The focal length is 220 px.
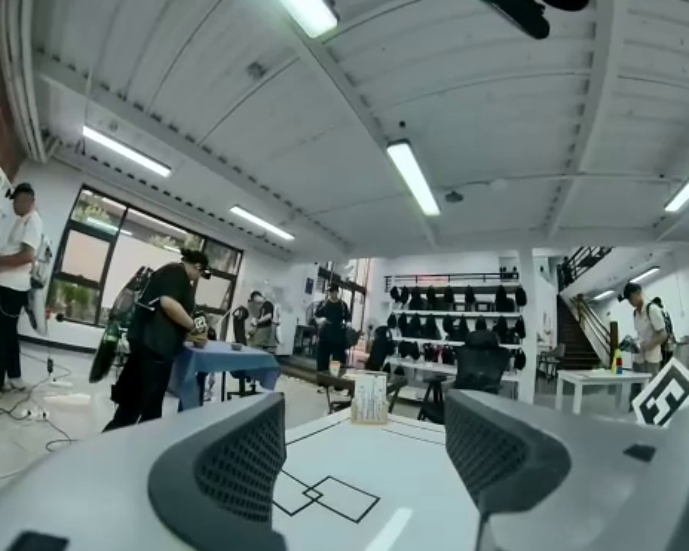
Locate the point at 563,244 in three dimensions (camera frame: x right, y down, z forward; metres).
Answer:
(3.503, -0.551, 2.636)

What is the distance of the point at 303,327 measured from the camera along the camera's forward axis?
6.069m

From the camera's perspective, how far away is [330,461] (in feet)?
1.138

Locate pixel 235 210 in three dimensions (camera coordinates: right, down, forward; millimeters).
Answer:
(-1624, -968, 3157)

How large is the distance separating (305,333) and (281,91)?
5.506 metres

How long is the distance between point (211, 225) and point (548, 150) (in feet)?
17.960

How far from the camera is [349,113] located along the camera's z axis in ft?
5.157

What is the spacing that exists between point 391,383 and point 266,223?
3.012 metres

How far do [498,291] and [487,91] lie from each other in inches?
94.04

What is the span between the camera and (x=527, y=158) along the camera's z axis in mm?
1755

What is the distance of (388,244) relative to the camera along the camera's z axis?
453.2 cm

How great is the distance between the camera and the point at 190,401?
50.72 inches

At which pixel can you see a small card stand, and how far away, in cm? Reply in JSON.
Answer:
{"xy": [370, 397], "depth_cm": 57.8}

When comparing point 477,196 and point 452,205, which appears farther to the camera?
point 452,205

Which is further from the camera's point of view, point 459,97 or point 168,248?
point 168,248

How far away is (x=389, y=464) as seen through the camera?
1.131 feet

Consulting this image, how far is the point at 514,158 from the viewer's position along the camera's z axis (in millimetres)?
1822

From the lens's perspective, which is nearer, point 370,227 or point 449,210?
point 449,210
